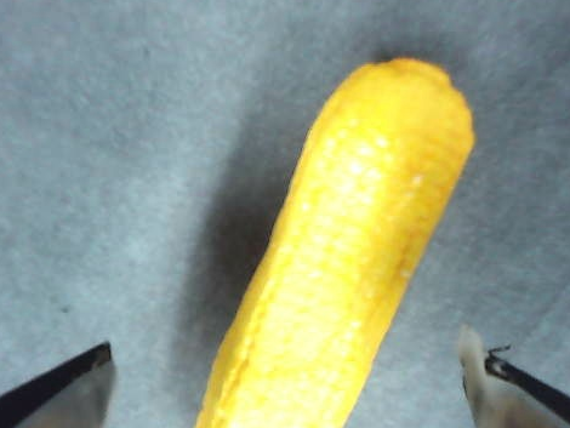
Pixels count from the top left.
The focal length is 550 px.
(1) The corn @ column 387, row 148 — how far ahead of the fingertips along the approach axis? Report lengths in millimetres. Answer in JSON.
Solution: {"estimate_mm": 16}
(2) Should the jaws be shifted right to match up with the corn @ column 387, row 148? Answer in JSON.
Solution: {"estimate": true}
